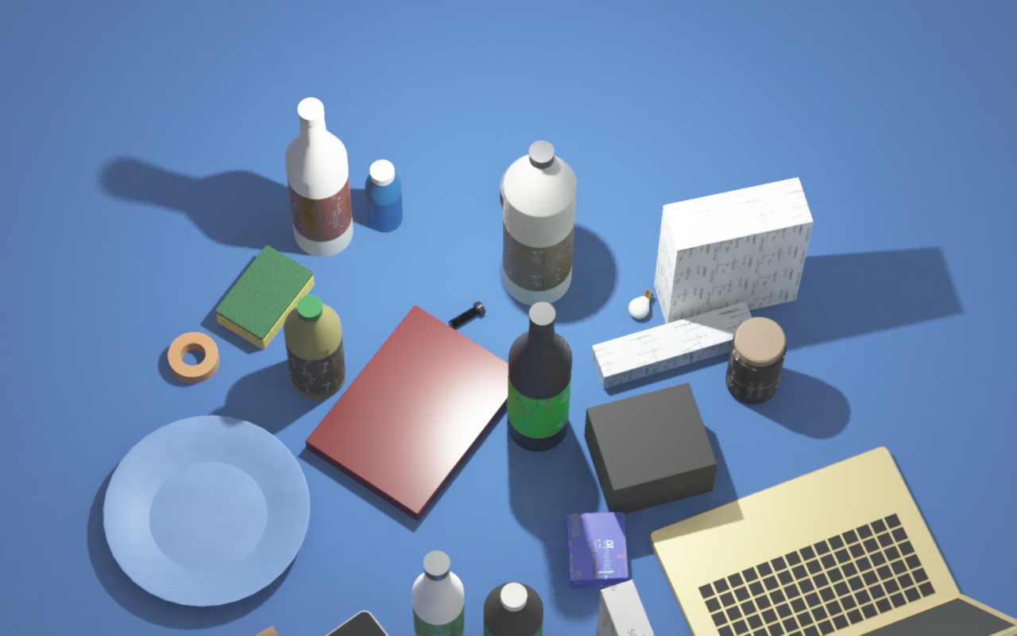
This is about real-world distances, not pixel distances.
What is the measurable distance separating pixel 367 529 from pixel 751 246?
1.899 feet

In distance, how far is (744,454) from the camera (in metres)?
3.401

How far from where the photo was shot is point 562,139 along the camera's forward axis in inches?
141.86

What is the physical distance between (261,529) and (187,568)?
3.97 inches

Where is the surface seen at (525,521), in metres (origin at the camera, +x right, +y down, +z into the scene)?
(0.021, 0.248, 3.358)

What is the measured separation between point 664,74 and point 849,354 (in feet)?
1.540

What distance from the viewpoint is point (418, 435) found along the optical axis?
11.097ft

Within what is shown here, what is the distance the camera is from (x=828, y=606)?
3.297 m

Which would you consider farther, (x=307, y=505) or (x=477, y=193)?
(x=477, y=193)

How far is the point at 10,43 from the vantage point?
144.22 inches

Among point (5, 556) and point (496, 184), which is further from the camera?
point (496, 184)

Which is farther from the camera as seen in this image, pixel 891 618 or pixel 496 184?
pixel 496 184

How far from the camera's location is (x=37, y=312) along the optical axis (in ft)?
11.424

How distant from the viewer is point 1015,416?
3.428 metres

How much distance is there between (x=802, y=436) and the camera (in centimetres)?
341.2

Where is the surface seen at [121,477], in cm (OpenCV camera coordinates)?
(-47.1, 19.4, 335.7)

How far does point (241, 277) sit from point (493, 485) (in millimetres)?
419
